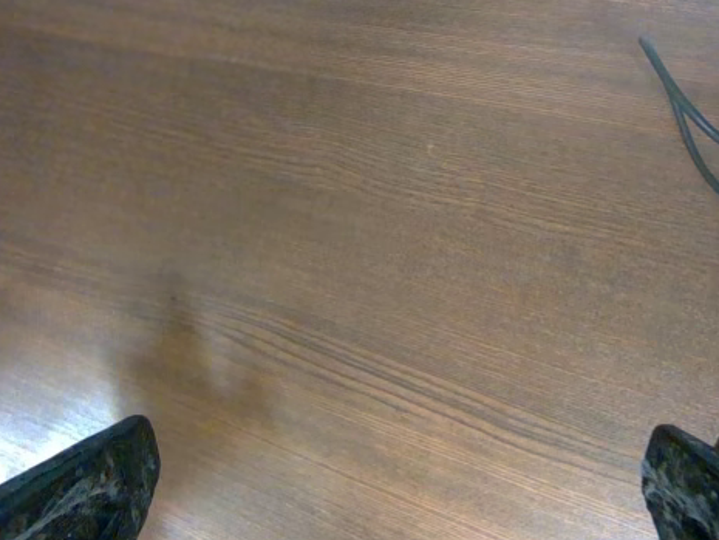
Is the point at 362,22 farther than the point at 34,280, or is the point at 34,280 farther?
the point at 34,280

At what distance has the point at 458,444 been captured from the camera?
401 mm

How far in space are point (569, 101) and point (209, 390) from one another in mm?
415

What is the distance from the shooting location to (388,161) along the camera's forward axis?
0.46 m

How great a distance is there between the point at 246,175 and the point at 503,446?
343 millimetres

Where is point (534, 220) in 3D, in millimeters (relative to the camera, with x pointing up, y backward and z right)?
(41, -408, 146)

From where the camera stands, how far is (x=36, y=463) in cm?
53.4

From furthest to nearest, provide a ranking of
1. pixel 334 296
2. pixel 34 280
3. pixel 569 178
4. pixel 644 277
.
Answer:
pixel 34 280
pixel 334 296
pixel 569 178
pixel 644 277

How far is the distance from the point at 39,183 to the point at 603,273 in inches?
23.49

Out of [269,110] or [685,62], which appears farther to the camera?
[269,110]

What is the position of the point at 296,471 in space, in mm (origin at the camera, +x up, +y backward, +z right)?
(-175, -443, -54)

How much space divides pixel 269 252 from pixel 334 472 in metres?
0.21

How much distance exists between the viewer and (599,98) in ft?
1.33

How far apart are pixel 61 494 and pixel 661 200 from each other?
424 mm

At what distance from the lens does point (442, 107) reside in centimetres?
45.0

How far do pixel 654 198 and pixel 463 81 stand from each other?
19.4 cm

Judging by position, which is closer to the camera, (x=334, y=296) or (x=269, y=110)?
(x=334, y=296)

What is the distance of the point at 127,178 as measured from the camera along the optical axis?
1.813ft

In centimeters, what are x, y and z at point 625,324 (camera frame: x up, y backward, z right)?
(-4.2, -37.3, 20.8)

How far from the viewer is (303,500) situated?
0.44 meters

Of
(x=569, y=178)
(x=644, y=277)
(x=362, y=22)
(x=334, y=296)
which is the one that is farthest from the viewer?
(x=362, y=22)

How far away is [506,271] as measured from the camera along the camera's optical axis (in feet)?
1.34

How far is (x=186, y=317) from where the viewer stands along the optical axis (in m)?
0.50
